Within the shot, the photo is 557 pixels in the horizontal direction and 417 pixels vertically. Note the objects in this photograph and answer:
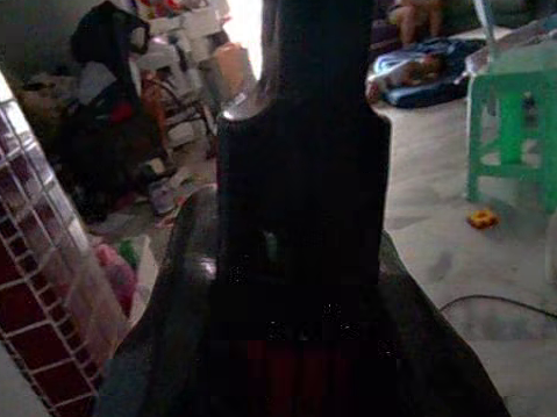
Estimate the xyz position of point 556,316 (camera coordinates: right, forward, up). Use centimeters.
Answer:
(62.1, 108.6, -24.3)

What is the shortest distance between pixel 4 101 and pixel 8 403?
32.1 centimetres

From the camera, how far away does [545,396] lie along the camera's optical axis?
0.916m

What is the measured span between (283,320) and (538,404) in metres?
1.035

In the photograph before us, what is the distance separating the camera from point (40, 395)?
45.5 centimetres

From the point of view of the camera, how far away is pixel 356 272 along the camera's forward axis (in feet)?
0.213

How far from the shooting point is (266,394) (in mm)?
68

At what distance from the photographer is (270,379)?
0.067 metres

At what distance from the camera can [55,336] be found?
448 millimetres

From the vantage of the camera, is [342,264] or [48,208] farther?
[48,208]

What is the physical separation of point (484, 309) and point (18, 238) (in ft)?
3.509

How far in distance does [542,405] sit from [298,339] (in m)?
1.031

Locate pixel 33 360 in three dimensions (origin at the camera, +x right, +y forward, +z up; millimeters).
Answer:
(-240, 445, -149)

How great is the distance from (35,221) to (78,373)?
0.161m

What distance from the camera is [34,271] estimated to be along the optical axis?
0.428m

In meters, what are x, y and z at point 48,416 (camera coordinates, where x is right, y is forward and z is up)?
(-0.235, 0.463, -0.213)

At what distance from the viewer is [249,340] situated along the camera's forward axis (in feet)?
0.216

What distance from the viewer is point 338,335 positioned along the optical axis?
0.067 metres

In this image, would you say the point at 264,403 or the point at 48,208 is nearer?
the point at 264,403

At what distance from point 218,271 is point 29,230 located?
1.432 ft
